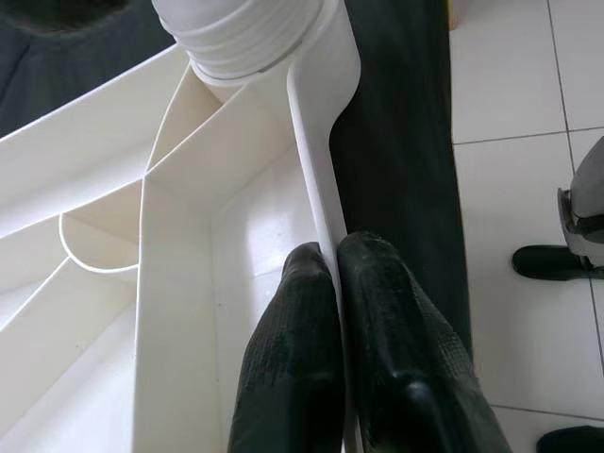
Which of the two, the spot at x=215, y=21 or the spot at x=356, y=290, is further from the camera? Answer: spot at x=215, y=21
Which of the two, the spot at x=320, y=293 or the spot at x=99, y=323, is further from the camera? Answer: spot at x=99, y=323
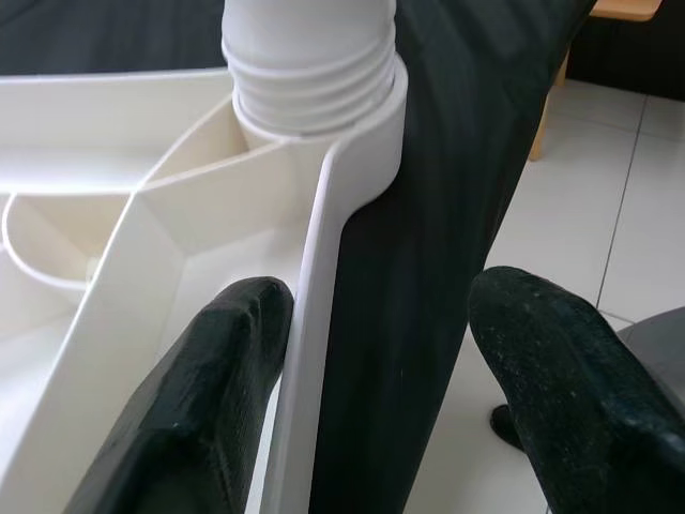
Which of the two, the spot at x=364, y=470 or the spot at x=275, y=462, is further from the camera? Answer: spot at x=364, y=470
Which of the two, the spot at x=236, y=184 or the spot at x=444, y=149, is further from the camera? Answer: spot at x=444, y=149
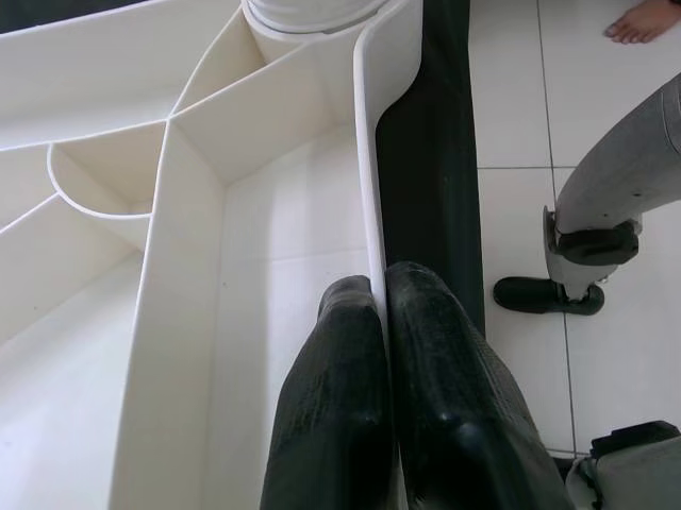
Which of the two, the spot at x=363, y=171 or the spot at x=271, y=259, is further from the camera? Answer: spot at x=271, y=259
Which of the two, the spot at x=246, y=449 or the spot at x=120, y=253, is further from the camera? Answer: spot at x=120, y=253
